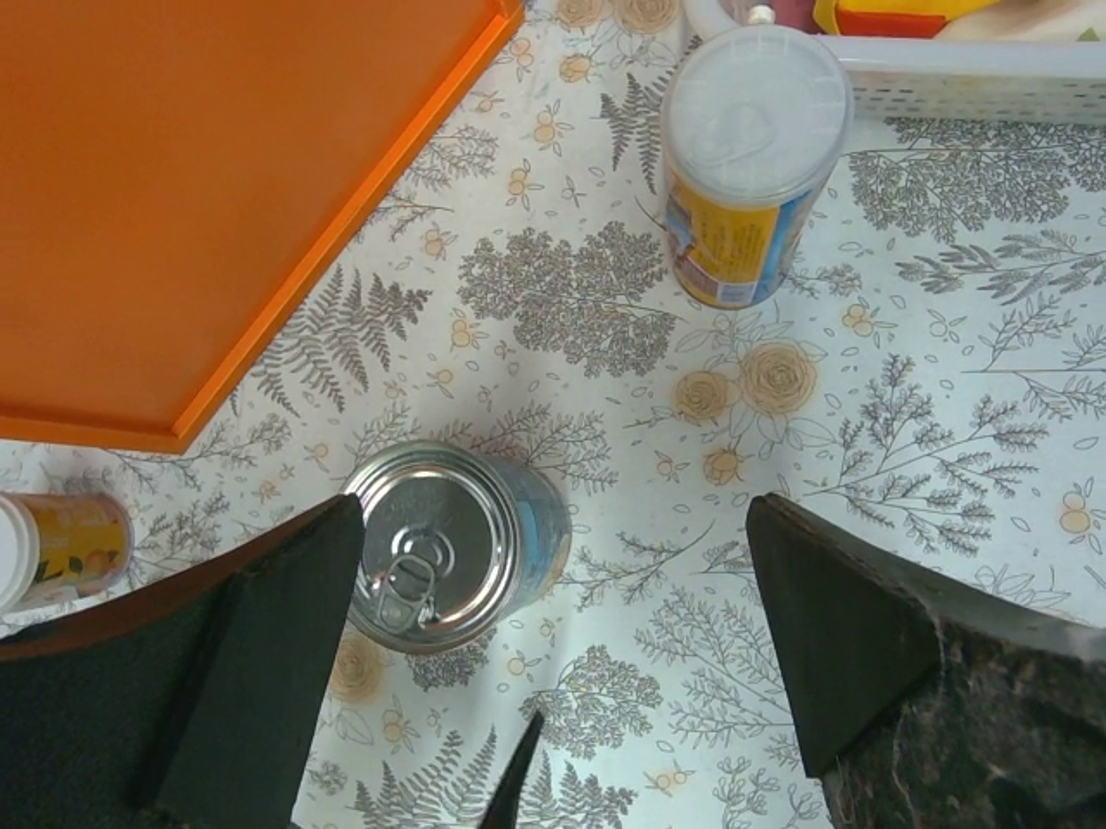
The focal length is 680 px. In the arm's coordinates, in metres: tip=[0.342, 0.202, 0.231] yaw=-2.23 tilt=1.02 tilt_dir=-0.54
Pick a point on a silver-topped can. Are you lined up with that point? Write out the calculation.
Silver-topped can: pixel (467, 531)
Spot straight below the gripper: (640, 513)
Error right in the picture ≈ -0.057 m
Error up in the picture ≈ -0.008 m
Picture right, in the arm's axes = (cos(yaw), sin(yaw)) = (cos(-2.23), sin(-2.23)) = (-0.612, -0.790)
Picture up, in the arm's axes = (-sin(yaw), cos(yaw)) = (0.790, -0.612)
Move = error right × picture right + error up × picture up = -0.057 × (-0.612, -0.790) + (-0.008) × (0.790, -0.612) = (0.029, 0.050) m
Goal = tip + move = (0.342, 0.202) + (0.029, 0.050) = (0.371, 0.252) m
Length of the move = √(0.029² + 0.050²) = 0.058 m
Lined up (within 0.02 m)? 0.058 ≥ 0.02, so no
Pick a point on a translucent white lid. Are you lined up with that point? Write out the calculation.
Translucent white lid: pixel (757, 104)
Spot straight below the gripper: (640, 513)
Error right in the picture ≈ 0.055 m
Error up in the picture ≈ 0.139 m
Picture right, in the arm's axes = (cos(yaw), sin(yaw)) = (cos(-2.23), sin(-2.23)) = (-0.612, -0.790)
Picture up, in the arm's axes = (-sin(yaw), cos(yaw)) = (0.790, -0.612)
Move = error right × picture right + error up × picture up = 0.055 × (-0.612, -0.790) + 0.139 × (0.790, -0.612) = (0.076, -0.129) m
Goal = tip + move = (0.342, 0.202) + (0.076, -0.129) = (0.418, 0.073) m
Length of the move = √(0.076² + (-0.129)²) = 0.150 m
Lined up (within 0.02 m)? 0.150 ≥ 0.02, so no
